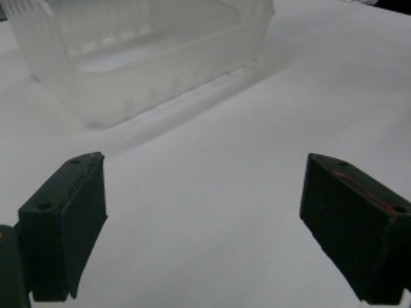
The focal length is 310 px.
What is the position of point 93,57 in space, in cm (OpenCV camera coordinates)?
(-11.8, -10.1, 31.7)

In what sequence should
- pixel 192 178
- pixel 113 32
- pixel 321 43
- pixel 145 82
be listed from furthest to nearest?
pixel 321 43
pixel 113 32
pixel 145 82
pixel 192 178

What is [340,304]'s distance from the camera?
0.16 metres

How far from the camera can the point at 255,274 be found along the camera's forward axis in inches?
6.64

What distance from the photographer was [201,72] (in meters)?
0.29

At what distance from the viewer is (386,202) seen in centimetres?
7.5

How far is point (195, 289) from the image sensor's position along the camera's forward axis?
158 millimetres

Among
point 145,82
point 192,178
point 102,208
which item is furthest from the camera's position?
point 145,82

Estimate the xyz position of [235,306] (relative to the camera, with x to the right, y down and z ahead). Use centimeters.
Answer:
(1.4, 7.6, 15.5)

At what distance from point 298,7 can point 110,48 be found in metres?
0.32

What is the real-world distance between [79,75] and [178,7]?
0.571ft

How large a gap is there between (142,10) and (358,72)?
0.25 meters

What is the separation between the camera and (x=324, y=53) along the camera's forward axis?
38.3 centimetres

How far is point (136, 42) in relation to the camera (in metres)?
0.35

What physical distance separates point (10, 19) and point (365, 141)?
1.010ft

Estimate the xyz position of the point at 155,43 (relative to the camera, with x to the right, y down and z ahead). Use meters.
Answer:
(-0.058, -0.126, 0.352)

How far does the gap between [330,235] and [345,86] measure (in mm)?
277

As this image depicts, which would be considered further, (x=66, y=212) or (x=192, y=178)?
(x=192, y=178)

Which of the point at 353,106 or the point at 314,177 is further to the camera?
the point at 353,106

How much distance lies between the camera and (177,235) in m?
0.18

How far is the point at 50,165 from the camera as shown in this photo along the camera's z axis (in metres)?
0.20

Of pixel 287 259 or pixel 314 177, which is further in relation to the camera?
pixel 287 259
